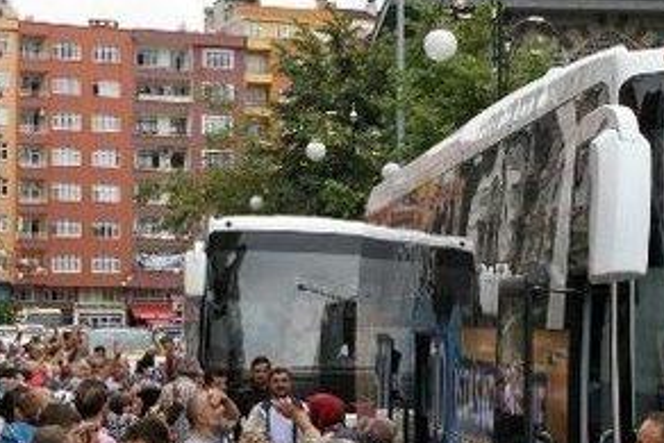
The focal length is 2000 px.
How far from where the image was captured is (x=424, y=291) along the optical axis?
48.3 feet

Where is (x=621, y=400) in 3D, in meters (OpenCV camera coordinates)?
(1.10, 0.68, 7.53)

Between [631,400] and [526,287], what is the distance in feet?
6.20

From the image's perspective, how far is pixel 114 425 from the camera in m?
16.1

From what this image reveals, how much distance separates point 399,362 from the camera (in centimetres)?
1741

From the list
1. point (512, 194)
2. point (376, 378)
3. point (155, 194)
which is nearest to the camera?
point (512, 194)

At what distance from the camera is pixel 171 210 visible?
59049 mm

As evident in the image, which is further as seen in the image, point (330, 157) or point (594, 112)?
point (330, 157)

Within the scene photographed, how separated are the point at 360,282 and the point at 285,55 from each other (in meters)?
25.8

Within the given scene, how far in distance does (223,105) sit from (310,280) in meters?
33.6

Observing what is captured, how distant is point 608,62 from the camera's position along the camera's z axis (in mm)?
8066

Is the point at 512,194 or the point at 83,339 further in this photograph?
the point at 83,339

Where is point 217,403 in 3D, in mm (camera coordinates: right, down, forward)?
(-685, 1086, 11914)

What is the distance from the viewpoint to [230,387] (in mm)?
21563

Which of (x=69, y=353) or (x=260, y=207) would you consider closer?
(x=69, y=353)

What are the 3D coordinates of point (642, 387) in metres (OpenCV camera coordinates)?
(1.17, 0.62, 7.46)

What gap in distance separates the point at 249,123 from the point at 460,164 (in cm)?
4266

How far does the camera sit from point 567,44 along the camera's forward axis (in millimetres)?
70352

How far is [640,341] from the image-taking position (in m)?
7.47

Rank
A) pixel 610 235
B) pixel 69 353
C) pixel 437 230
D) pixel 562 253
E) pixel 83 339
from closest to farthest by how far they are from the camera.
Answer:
1. pixel 610 235
2. pixel 562 253
3. pixel 437 230
4. pixel 69 353
5. pixel 83 339

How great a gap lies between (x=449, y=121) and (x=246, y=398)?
17.1 meters

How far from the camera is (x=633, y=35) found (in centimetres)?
7140

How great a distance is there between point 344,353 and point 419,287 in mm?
6667
